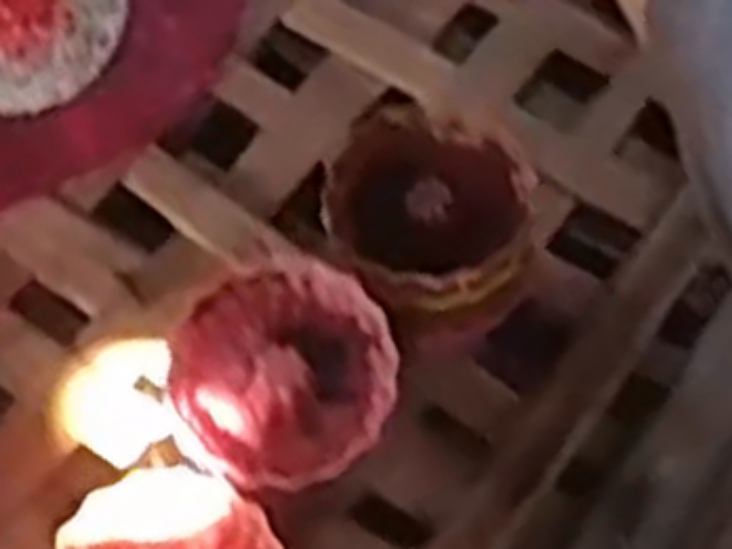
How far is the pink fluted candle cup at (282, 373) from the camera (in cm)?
42.6
